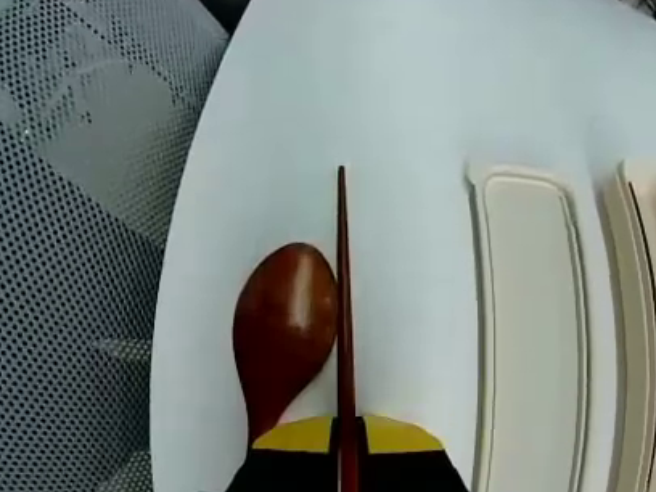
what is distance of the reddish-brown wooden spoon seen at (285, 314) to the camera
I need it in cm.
12.4 cm

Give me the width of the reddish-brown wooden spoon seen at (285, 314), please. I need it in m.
0.038 m

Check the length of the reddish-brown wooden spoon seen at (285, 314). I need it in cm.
6.4 cm

